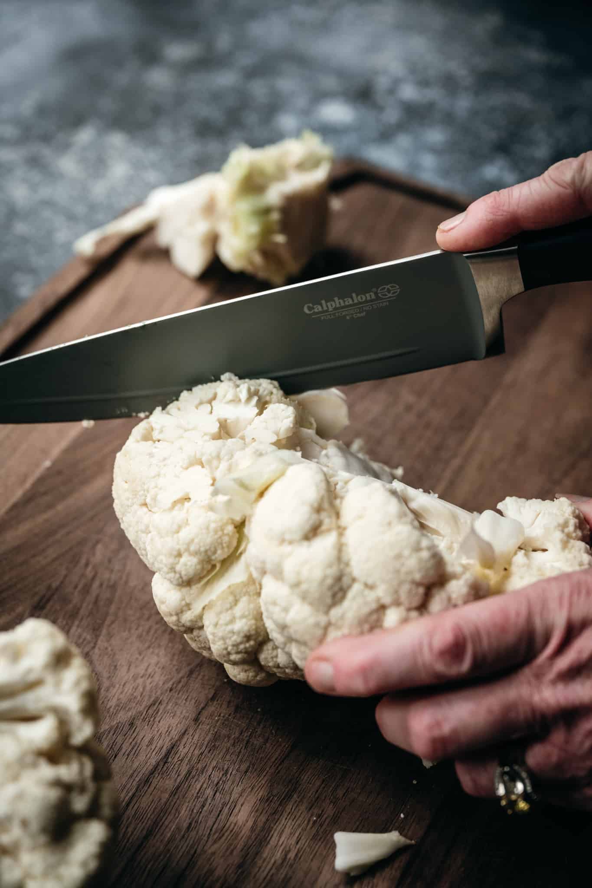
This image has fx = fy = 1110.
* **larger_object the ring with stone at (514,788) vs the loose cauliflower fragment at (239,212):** loose cauliflower fragment
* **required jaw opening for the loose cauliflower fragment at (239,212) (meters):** 0.07
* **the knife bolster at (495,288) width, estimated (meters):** 0.02
